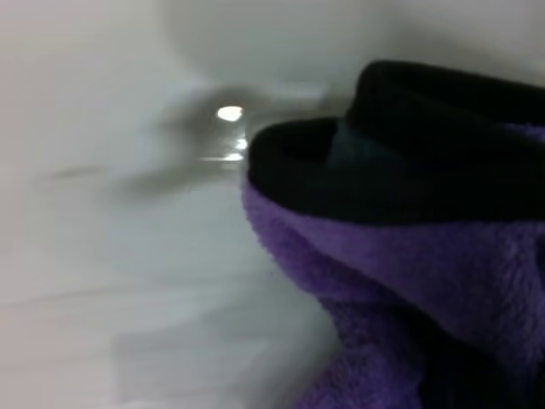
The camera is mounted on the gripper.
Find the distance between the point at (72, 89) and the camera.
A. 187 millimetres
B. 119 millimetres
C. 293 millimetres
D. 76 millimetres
B. 119 millimetres
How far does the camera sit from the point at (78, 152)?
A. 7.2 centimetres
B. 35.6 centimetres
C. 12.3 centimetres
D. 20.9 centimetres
C. 12.3 centimetres
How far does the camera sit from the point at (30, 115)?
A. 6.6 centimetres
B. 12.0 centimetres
B. 12.0 centimetres
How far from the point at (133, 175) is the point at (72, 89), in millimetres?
23 millimetres
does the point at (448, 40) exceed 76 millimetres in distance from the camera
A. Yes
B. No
A. Yes
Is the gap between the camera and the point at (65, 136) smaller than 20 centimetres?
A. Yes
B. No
A. Yes
